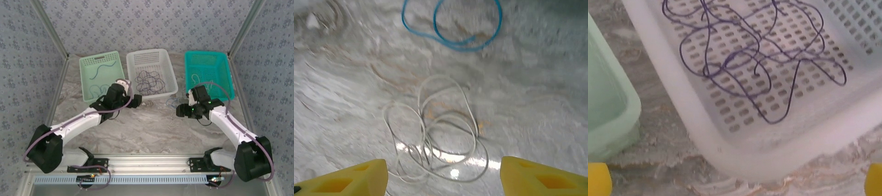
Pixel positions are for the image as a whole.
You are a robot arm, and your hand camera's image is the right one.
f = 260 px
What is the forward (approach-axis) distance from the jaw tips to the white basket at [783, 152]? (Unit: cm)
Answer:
About 3.9 cm
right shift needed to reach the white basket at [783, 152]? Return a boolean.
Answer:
True
